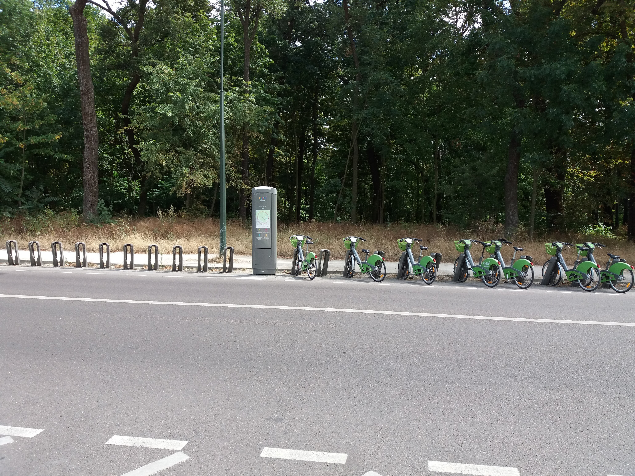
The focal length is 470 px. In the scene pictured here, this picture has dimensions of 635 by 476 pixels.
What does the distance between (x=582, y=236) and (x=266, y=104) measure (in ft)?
59.8

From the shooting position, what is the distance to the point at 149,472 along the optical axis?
307 centimetres

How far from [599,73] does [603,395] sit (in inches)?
606

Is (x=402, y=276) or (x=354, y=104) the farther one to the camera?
(x=354, y=104)

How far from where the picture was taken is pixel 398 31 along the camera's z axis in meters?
25.9

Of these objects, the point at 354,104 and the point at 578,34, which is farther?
the point at 354,104

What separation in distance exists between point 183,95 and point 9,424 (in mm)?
20676

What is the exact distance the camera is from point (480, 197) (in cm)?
2358

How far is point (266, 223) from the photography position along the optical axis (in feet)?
41.0

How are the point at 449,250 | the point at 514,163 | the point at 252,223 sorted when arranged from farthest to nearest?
the point at 514,163
the point at 449,250
the point at 252,223

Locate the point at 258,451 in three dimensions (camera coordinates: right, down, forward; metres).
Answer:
(-0.41, 1.50, 3.33)

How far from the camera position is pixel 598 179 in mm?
21328

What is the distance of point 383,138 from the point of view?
26.4m

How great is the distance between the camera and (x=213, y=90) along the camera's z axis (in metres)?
25.6

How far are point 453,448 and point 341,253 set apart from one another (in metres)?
12.6

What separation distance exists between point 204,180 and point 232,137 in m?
3.26

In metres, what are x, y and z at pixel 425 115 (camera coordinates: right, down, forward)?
(5.84, -6.65, 25.67)

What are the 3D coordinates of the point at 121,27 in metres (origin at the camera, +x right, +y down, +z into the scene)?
(-11.09, -11.91, 26.83)

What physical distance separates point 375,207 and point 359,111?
34.1 feet

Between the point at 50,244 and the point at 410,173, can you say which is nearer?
the point at 50,244

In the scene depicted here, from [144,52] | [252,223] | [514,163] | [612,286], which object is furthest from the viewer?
[144,52]

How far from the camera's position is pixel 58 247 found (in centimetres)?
1727

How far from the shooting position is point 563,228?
2262cm
